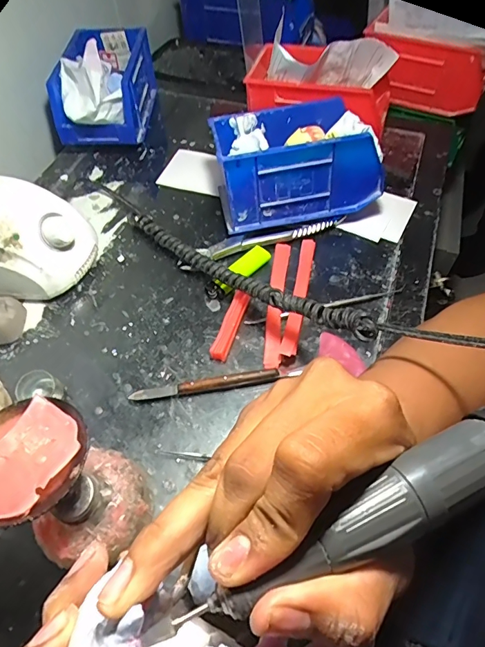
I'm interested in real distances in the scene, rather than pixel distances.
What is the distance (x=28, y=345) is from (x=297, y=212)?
0.995ft

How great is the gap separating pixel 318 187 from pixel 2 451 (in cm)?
36.3

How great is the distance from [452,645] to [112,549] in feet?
1.09

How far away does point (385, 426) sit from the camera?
154 millimetres

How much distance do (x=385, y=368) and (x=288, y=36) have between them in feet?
2.08

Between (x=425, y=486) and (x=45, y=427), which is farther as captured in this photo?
(x=45, y=427)

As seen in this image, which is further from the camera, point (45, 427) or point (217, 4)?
point (217, 4)

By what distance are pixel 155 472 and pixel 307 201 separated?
30.5 centimetres

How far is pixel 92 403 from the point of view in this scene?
374 mm

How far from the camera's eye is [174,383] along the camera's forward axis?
0.38 metres

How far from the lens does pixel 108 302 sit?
17.00 inches

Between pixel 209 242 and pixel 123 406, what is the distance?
0.666 ft

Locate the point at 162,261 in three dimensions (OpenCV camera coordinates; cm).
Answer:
(-8.7, -6.7, 46.1)

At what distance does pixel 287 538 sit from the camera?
0.440 feet

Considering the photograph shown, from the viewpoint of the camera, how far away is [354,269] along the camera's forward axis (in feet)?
1.45

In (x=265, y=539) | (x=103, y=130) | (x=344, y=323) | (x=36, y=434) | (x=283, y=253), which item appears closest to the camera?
(x=265, y=539)

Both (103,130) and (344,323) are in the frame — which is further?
(103,130)

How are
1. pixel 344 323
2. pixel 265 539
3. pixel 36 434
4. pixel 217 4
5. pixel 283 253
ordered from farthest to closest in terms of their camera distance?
pixel 217 4, pixel 283 253, pixel 344 323, pixel 36 434, pixel 265 539

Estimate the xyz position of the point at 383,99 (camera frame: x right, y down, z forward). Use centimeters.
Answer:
(17.7, -27.9, 53.0)

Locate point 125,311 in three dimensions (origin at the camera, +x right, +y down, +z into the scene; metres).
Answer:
(-0.117, -0.012, 0.423)

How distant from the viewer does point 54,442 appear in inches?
9.68

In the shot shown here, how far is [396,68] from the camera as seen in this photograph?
0.61 m

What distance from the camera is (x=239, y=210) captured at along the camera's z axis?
1.461ft
